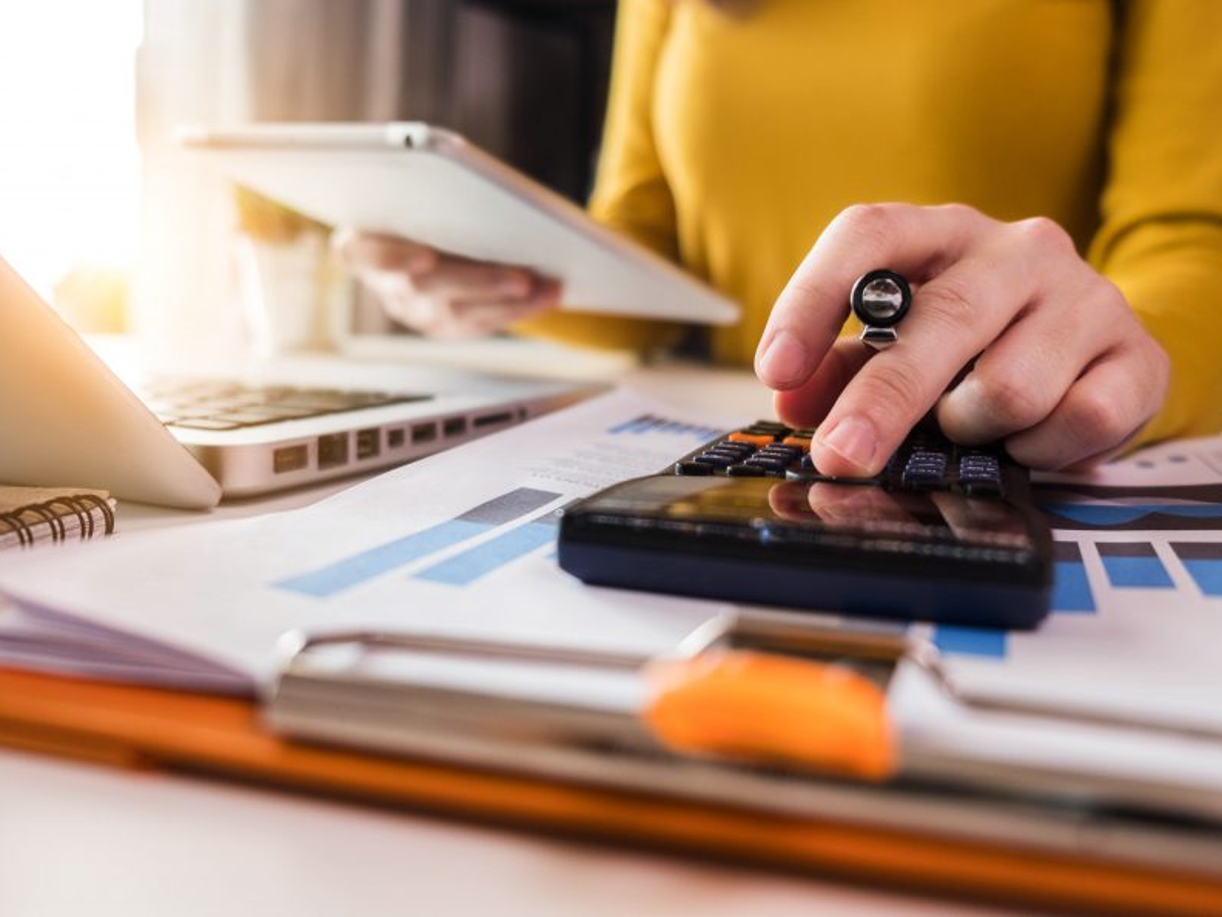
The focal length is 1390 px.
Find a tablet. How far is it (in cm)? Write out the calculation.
Position in the image: (455, 208)
Opposite edges: (190, 128), (738, 309)
Apparent size = sqrt((738 - 190)^2 + (309 - 128)^2) = 577 px
Physical size: about 24.4 cm
Distance from the camera = focal length * physical size / apparent size = 1390 * 24.4 / 577 = 58.8 cm
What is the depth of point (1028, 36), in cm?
71.7
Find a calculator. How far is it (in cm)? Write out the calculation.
Position in the image: (823, 532)
Opposite edges: (563, 518), (1051, 541)
Apparent size = sqrt((1051 - 563)^2 + (541 - 518)^2) = 489 px
Physical size: about 10.5 cm
Distance from the camera = focal length * physical size / apparent size = 1390 * 10.5 / 489 = 29.8 cm
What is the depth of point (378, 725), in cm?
24.1
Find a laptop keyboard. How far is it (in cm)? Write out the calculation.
Position in the image: (253, 404)
Opposite edges: (148, 404), (426, 398)
Apparent size = sqrt((426 - 148)^2 + (404 - 398)^2) = 278 px
Physical size: about 9.5 cm
Distance from the camera = focal length * physical size / apparent size = 1390 * 9.5 / 278 = 47.5 cm
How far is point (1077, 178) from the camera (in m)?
0.744
